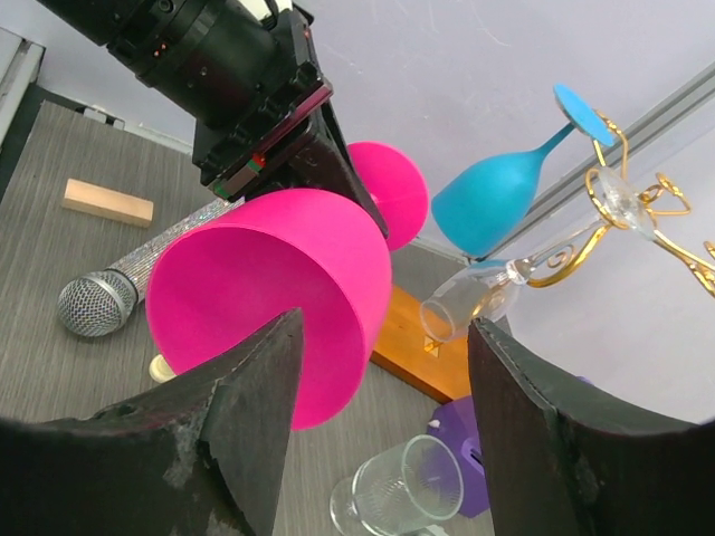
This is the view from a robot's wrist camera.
Can you tell how far pixel (x=266, y=246) is from the camera?
[a] 16.4cm [b] 29.8cm
-> [a]
Give me the depth of pixel (x=181, y=275).
[a] 16.8cm [b] 60.3cm [c] 31.8cm
-> [a]
How far back from the lens is pixel (x=225, y=287)?
[a] 17.4cm [b] 10.2cm
-> [a]
How far is pixel (x=393, y=193) from where the picture was taken?
[a] 29.9cm [b] 63.4cm
-> [a]
